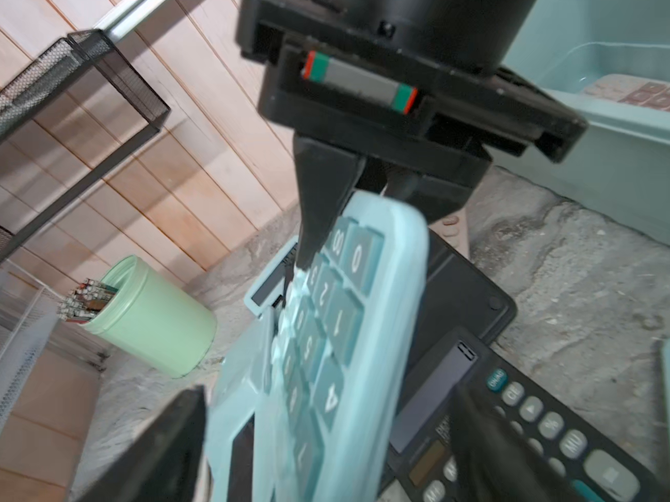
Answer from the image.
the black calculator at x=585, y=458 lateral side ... right
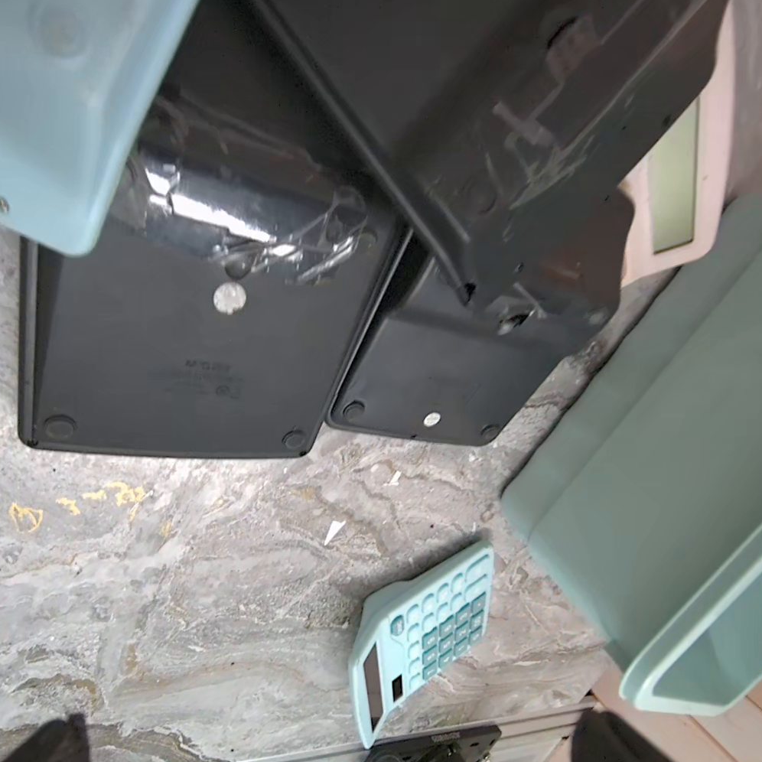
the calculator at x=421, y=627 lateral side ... right
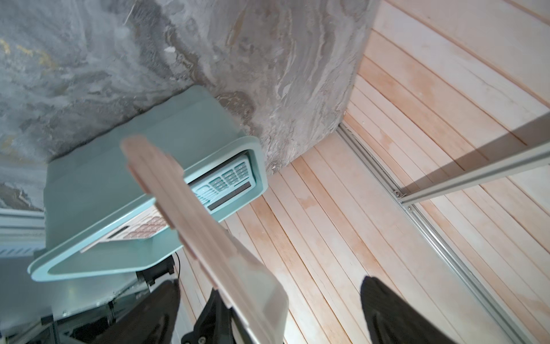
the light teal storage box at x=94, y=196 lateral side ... left
